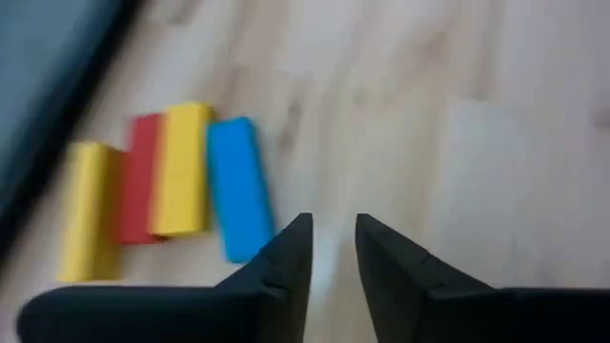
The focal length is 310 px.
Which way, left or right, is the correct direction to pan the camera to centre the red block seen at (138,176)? Left.
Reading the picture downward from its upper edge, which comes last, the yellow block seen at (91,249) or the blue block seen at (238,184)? The yellow block.
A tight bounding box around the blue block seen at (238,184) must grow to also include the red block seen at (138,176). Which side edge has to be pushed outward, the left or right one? Left.
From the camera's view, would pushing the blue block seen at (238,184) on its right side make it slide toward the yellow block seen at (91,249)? Yes.
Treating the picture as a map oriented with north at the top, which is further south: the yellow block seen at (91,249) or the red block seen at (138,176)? The yellow block.
